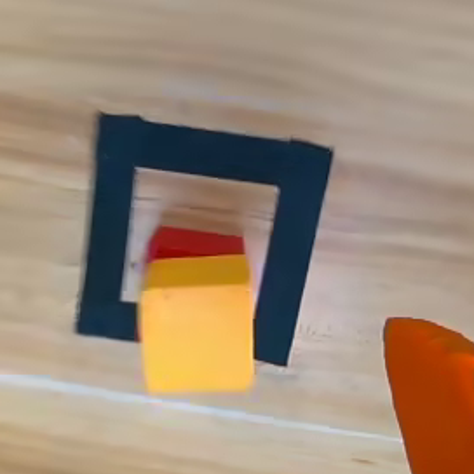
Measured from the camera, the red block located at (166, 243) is 11.9 inches away.
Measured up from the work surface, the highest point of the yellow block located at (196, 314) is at 3.2 inches.
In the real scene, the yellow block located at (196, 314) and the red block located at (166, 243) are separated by 3.0 inches, point to point.
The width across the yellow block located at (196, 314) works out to 1.5 inches.
